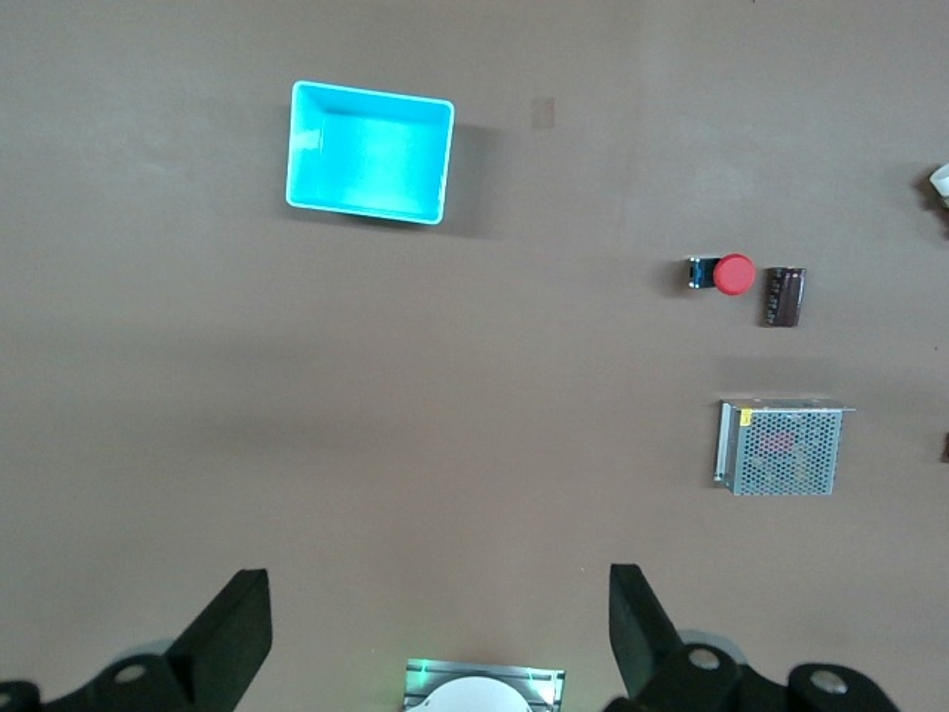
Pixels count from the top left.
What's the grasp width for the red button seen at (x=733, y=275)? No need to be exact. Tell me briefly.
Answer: Measured across, the red button seen at (x=733, y=275) comes to 0.04 m.
